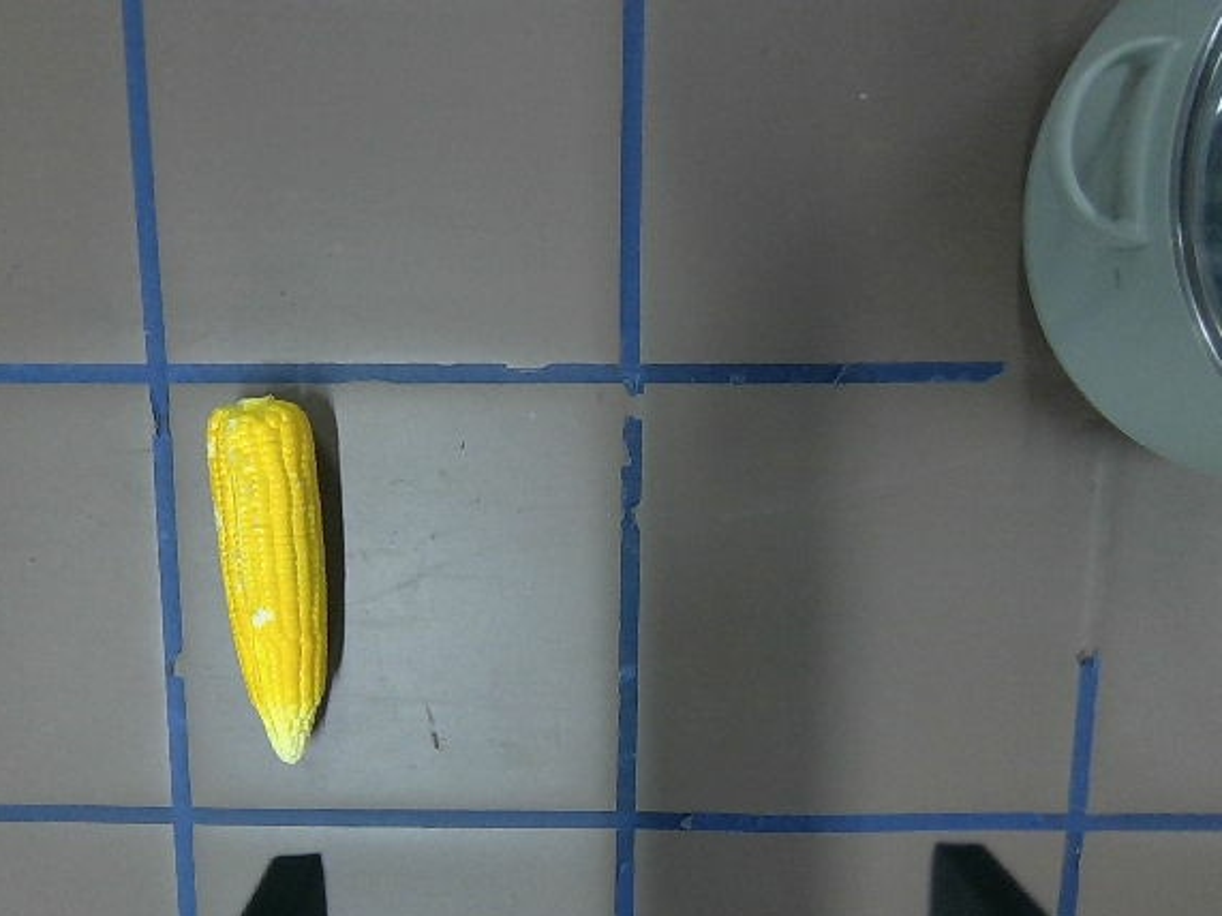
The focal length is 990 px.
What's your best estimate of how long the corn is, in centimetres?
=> About 18.8 cm
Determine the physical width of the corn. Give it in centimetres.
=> About 4.6 cm
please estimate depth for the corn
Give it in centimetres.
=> About 46.6 cm
